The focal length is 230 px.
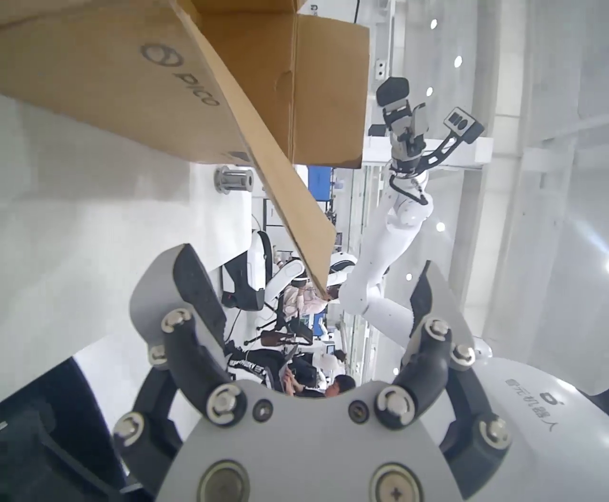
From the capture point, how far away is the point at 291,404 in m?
0.06

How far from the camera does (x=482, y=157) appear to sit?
11.665ft

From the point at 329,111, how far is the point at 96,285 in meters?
0.37

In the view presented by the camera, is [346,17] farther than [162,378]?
Yes

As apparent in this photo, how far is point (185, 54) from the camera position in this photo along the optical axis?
100 millimetres

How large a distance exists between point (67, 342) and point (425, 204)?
53.9 cm

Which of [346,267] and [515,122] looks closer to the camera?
[346,267]

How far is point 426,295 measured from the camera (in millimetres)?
99

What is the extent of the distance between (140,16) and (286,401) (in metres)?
0.14

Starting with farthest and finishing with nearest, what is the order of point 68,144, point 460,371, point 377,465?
point 68,144 > point 460,371 > point 377,465

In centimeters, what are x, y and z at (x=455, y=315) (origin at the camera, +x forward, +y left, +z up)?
(8.7, -5.6, -2.5)

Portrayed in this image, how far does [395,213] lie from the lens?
502 millimetres

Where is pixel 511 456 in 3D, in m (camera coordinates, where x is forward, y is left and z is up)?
(0.203, -0.204, -0.210)

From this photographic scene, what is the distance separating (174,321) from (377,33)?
6.39 m

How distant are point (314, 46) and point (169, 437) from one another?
1.441 feet

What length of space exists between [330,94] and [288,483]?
1.335 ft

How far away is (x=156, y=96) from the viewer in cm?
14.3

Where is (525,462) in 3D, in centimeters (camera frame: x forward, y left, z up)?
(18.8, -20.8, -20.6)

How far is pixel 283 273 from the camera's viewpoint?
2.05 m

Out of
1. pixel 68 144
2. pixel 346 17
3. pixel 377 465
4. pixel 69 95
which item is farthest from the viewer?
pixel 346 17

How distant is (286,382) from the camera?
187.3 centimetres

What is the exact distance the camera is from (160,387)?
75 millimetres

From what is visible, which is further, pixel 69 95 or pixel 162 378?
pixel 69 95
